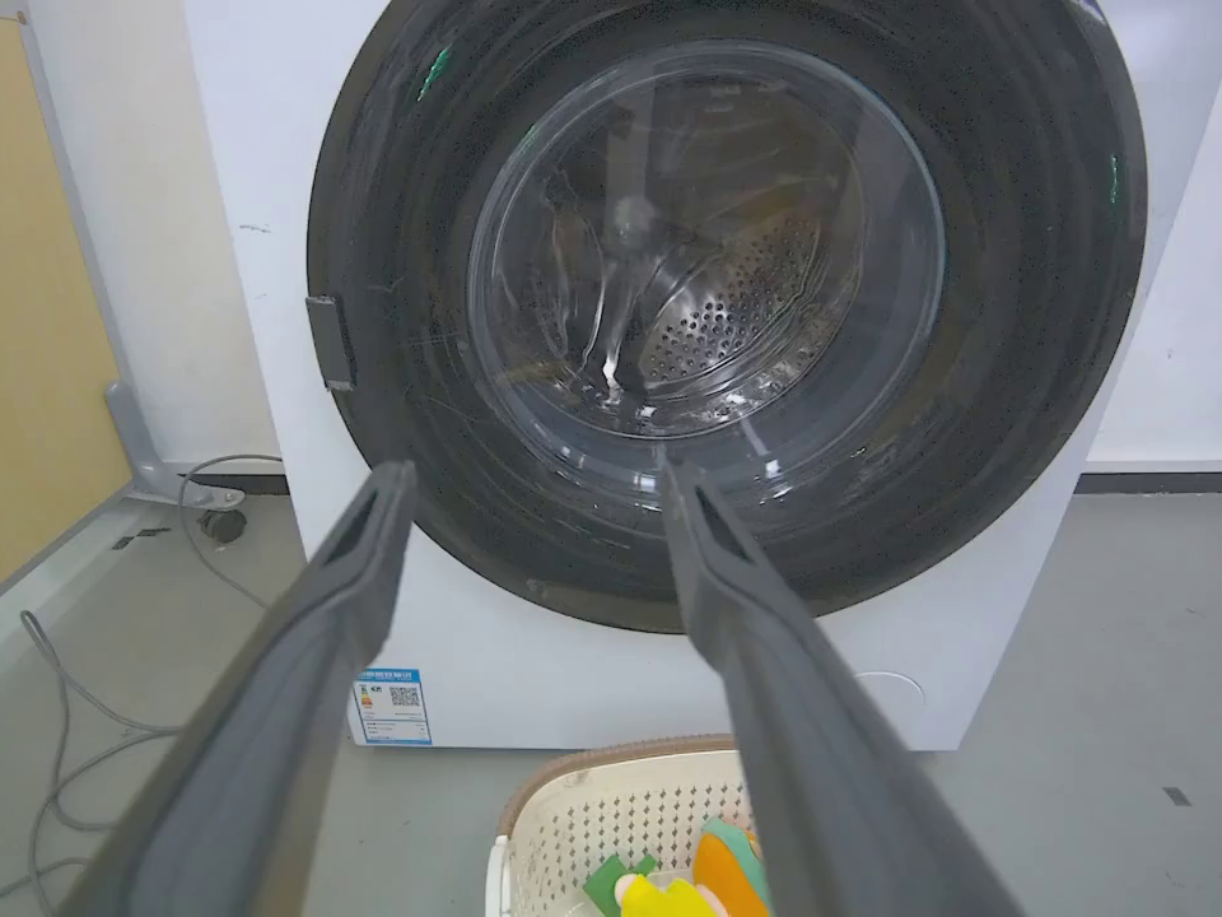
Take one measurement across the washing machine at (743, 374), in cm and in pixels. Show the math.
True size ~ 55.3 cm
Opposite edges: (264, 374), (1114, 374)
Size in the image = 1114 - 264 = 850 px
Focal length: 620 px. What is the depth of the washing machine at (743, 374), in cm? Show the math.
Distance = focal length * true size / size in the image = 620 * 55.3 / 850 = 40.3 cm
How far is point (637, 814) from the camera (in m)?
0.508
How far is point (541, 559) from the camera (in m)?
0.476
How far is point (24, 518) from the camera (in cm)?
85.2
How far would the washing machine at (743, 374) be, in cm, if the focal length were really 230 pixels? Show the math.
Distance = focal length * true size / size in the image = 230 * 55.3 / 850 = 15.0 cm
